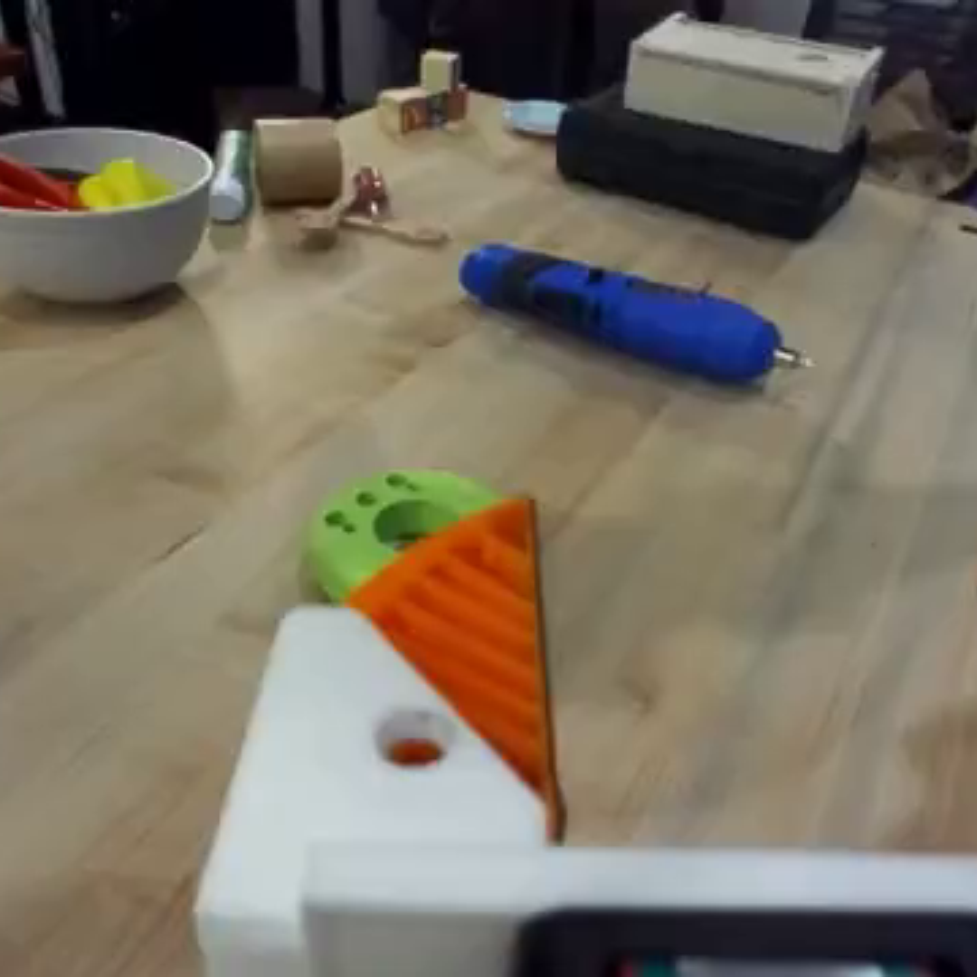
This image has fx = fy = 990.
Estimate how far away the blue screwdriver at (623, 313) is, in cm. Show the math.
Physical size ~ 4.7 cm
Endpoints: (614, 351), (634, 275)
Size in the image = sqrt((634 - 614)**2 + (351 - 275)**2) = 79 px
Distance = focal length * physical size / size in the image = 990 * 4.7 / 79 = 58.9 cm
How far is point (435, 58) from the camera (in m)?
0.923
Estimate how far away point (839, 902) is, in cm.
10.0
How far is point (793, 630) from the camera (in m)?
0.419
